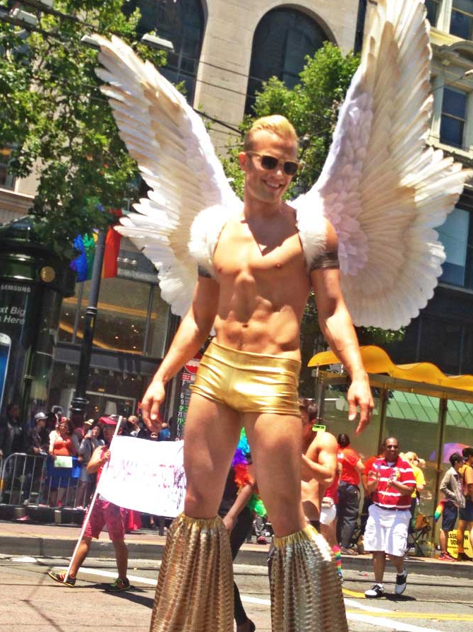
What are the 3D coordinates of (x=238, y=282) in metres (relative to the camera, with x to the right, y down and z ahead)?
(0.01, -0.13, 3.57)

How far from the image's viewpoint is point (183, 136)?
4.13m

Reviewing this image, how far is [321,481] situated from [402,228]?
3.68 m

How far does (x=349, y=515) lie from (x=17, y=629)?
9688mm

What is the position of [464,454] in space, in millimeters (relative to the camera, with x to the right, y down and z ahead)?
(3753, 2268, 15212)

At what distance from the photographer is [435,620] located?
8340 mm

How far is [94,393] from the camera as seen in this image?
24.1 m

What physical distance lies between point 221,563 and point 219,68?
2469cm

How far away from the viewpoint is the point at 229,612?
3.47 metres

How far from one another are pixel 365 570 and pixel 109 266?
11901 mm

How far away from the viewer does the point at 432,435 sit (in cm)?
1664

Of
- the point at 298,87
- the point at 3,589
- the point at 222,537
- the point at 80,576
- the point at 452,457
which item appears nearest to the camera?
the point at 222,537

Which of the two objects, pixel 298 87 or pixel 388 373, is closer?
pixel 388 373

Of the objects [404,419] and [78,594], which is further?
[404,419]

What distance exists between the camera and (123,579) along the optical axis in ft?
26.2

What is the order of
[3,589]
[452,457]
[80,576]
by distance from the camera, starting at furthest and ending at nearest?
[452,457]
[80,576]
[3,589]

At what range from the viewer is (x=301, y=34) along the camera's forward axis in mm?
28404

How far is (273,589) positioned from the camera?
342cm

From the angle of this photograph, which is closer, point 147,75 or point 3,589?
point 147,75

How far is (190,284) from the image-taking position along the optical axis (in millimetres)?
4363

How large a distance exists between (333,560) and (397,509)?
7.83 m

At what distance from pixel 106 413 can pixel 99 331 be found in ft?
7.22

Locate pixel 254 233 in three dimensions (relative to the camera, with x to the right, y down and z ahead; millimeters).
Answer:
(71, -326, 3663)
